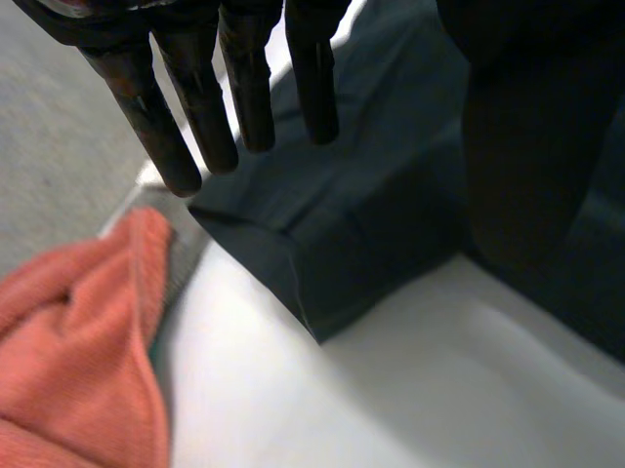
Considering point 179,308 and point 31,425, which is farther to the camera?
point 179,308

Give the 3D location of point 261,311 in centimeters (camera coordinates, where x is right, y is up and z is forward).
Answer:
(-3.2, -4.6, 23.7)

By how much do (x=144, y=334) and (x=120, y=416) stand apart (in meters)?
0.05

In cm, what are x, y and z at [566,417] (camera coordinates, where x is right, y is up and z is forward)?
(7.8, -5.6, 11.7)

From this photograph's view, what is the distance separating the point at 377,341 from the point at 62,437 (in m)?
0.19

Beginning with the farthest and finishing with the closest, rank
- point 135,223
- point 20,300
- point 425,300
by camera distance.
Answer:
point 135,223 > point 20,300 > point 425,300

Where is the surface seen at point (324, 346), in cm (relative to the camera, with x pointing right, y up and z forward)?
(0.6, -5.5, 19.1)

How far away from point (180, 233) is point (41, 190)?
37.5 centimetres

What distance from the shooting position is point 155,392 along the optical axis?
227 mm

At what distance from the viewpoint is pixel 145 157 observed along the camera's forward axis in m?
0.63

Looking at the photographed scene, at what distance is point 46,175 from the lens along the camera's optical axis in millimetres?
555

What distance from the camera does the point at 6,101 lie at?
0.51 metres

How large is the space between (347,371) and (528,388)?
0.07 metres

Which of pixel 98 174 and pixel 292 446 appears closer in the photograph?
pixel 292 446

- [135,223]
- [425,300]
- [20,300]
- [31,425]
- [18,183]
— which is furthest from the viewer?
[18,183]

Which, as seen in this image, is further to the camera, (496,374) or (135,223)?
(135,223)

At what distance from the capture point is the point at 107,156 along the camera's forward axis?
23.52 inches

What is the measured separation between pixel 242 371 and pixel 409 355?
102mm

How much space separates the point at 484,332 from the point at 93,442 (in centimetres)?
21.7

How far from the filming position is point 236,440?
0.19m

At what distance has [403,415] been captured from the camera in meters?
0.15

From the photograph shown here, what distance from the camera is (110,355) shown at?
247 mm

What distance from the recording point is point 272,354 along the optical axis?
0.21m
